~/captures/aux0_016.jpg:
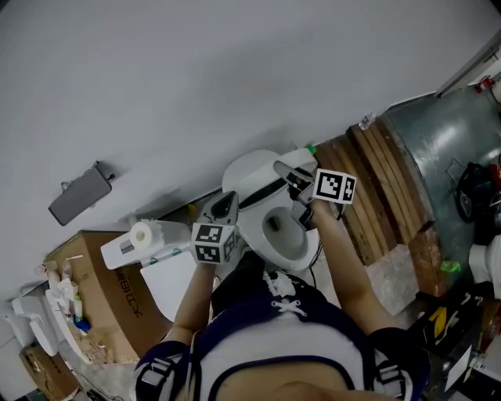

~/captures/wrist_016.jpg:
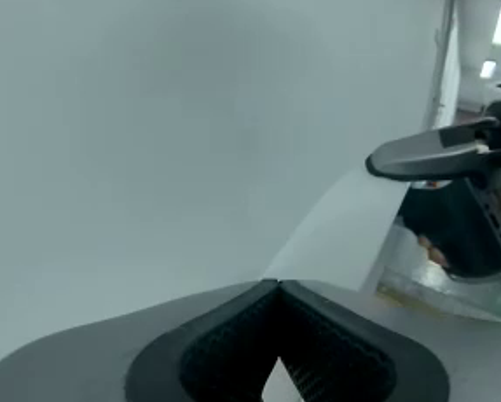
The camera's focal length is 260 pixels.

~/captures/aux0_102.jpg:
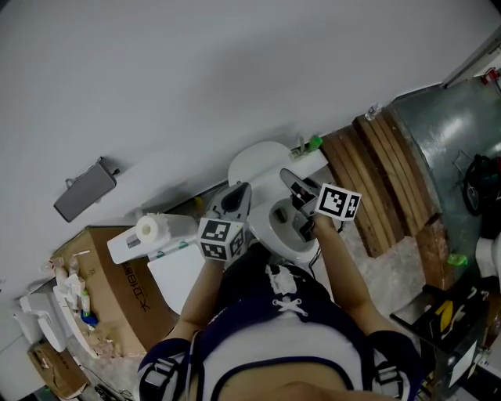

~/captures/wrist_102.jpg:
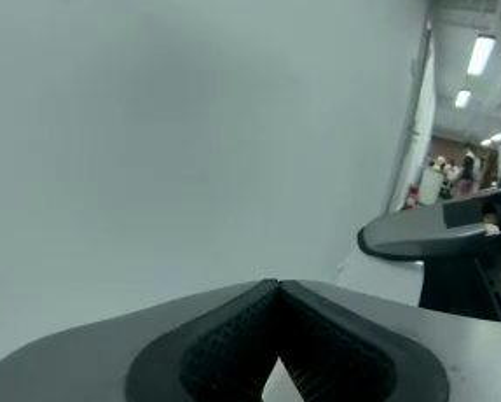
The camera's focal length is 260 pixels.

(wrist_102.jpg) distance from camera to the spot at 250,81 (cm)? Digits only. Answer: 43.8
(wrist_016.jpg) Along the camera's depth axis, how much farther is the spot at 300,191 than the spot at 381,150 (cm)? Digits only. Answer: 47.3
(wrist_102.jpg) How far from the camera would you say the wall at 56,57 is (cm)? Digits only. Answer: 21.3
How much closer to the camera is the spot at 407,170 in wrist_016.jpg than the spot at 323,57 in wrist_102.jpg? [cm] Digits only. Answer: 43.0
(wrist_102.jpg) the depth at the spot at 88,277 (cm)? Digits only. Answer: 33.6
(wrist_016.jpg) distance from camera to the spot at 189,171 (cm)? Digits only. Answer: 38.1
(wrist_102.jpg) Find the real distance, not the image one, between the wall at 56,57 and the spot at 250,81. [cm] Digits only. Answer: 30.9
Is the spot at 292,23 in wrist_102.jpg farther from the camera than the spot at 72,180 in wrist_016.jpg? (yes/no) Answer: Yes
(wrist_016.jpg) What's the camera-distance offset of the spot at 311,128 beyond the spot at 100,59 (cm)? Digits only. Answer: 35.0
